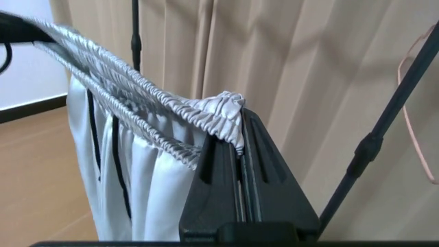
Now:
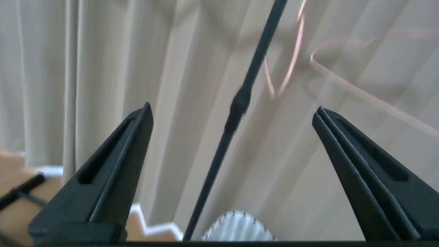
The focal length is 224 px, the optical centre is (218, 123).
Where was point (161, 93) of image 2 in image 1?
[271, 120]
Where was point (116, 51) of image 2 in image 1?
[233, 82]
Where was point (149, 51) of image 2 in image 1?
[263, 82]
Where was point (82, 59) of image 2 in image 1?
[206, 90]
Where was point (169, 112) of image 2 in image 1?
[278, 138]
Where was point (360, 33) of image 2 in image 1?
out of view
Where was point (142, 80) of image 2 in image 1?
[254, 108]
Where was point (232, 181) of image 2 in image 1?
[342, 214]
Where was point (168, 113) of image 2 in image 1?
[277, 139]
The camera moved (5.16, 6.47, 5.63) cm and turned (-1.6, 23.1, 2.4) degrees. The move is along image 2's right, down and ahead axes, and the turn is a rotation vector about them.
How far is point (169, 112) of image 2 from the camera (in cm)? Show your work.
Same point in image 1: (278, 138)
Lens distortion: small
With the camera's turn undone = (278, 138) rotated by (1.6, -23.1, -2.4) degrees = (187, 131)
Parallax in y = 131 - 112 = 19 px
Pixels from centre = 131 - 123 = 8 px
Depth = (focal length × move down - pixels from centre × move ahead) / parallax = (224 × 6.47 - 8 × 5.63) / 19 = (1449.28 - 45.04) / 19 = 1404.24 / 19 = 73.9 cm
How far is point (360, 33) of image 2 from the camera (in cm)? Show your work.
Same point in image 1: out of view, so can't triangulate
Depth by eye ≈ 51.2 cm
